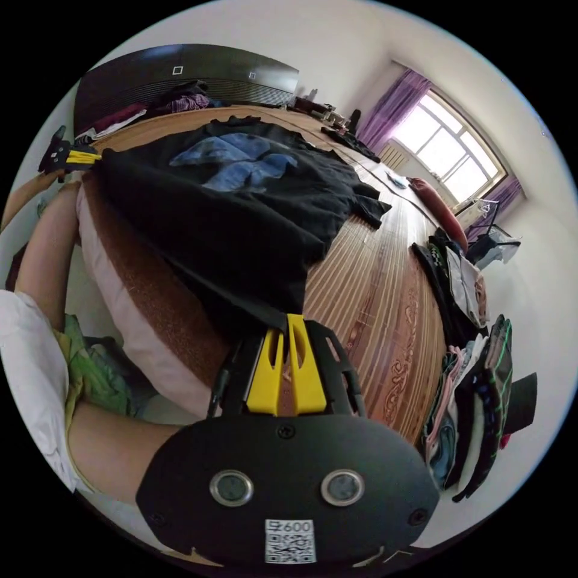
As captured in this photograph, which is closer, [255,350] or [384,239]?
[255,350]

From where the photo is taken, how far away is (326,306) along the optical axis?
0.266 metres

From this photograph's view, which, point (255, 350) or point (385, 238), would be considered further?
point (385, 238)

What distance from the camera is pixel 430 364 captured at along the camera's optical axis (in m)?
0.268

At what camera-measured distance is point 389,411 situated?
0.634 feet

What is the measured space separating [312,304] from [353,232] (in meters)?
0.248

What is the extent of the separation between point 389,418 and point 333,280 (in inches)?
9.60

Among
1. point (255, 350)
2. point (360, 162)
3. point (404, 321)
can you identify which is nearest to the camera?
point (255, 350)

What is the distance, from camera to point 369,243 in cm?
38.8

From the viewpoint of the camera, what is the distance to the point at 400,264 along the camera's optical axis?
0.385 metres

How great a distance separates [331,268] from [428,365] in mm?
292

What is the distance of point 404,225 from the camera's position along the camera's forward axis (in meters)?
0.531

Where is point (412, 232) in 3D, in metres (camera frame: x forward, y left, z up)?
(0.524, -0.481, 0.243)

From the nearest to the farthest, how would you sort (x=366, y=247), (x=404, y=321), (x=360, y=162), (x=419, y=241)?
1. (x=404, y=321)
2. (x=366, y=247)
3. (x=419, y=241)
4. (x=360, y=162)

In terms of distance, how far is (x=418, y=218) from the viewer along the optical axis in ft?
2.115

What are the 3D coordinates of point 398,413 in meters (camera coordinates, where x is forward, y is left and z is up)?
(0.195, -0.176, -0.184)

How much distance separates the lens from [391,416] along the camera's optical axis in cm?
19.0

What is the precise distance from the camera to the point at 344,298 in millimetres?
284

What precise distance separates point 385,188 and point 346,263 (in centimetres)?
73.2

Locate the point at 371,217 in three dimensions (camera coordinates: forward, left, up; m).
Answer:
(0.433, -0.249, 0.228)

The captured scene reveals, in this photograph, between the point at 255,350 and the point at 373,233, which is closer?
the point at 255,350

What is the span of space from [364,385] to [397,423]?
0.096 m

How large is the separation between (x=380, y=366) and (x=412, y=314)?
0.531 feet
